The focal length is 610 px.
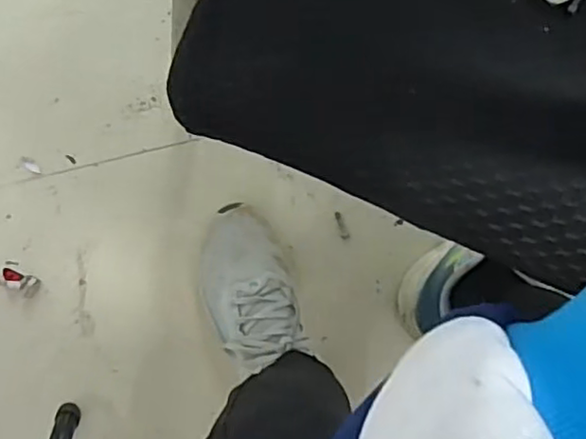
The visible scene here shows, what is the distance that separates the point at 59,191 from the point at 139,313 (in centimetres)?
17.5

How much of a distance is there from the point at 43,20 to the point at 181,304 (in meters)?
0.39

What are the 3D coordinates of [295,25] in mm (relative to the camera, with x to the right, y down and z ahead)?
(1, -86, 265)

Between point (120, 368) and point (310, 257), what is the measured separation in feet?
0.86

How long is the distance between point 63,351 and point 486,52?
2.039ft

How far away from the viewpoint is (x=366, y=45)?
0.27m

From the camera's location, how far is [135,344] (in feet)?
2.43

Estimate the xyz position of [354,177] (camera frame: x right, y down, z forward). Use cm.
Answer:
(2.6, -2.0, 28.5)

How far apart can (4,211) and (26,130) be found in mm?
102

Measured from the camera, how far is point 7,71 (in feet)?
2.23

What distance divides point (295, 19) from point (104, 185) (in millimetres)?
505

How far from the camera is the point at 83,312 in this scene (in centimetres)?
72.2

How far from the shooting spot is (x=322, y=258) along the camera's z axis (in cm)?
75.3

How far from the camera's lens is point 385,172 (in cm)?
28.1

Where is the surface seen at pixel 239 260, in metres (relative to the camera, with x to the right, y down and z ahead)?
(-0.063, 0.043, 0.691)

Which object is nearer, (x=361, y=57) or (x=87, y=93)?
(x=361, y=57)

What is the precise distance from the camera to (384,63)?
27.0 centimetres

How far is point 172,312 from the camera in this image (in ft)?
2.46

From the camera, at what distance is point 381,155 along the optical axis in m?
0.28
